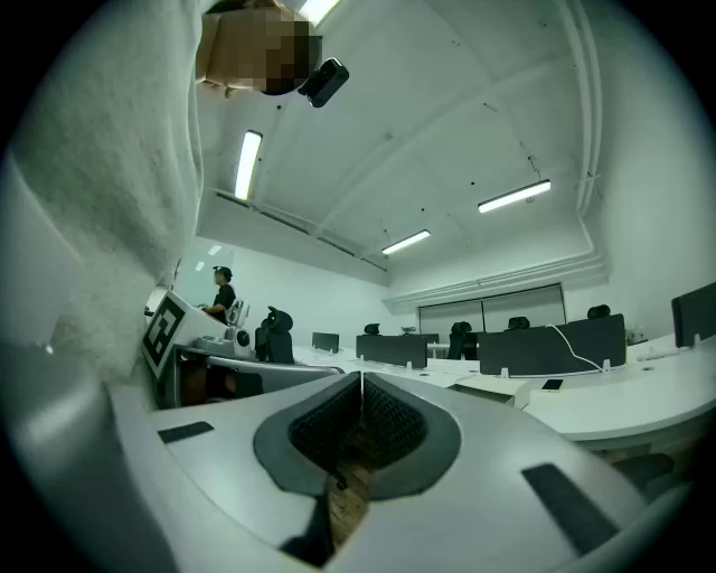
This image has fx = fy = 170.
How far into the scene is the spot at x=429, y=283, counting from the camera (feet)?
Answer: 13.7 ft
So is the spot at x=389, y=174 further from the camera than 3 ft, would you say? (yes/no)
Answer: Yes
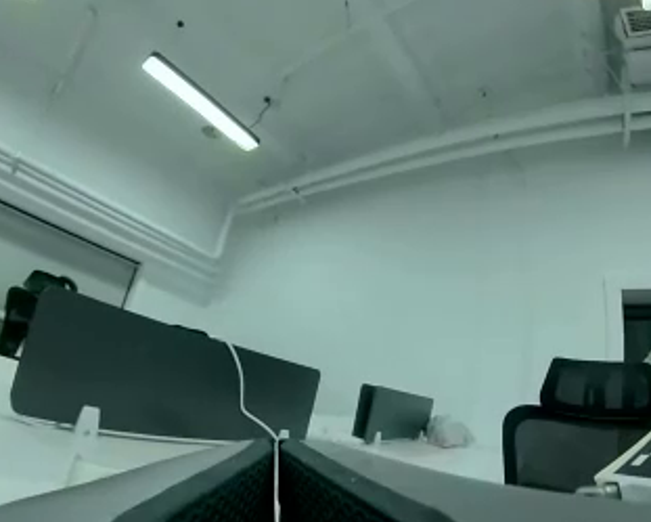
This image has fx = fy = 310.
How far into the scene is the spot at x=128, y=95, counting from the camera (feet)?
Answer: 9.1 ft
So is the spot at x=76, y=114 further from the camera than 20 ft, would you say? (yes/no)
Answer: No
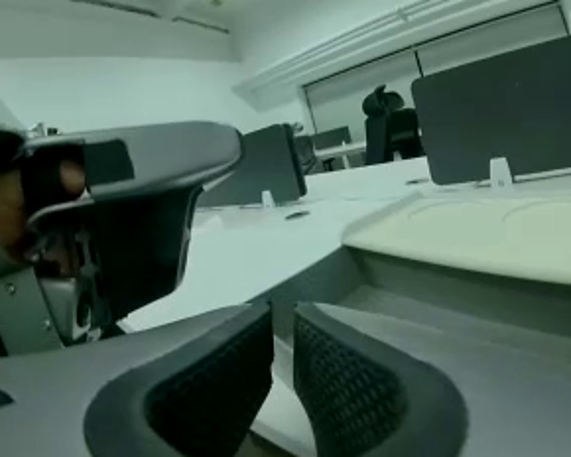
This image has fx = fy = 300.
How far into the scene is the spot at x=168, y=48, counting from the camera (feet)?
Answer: 10.9 ft
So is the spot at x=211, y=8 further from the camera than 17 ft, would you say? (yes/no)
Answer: No
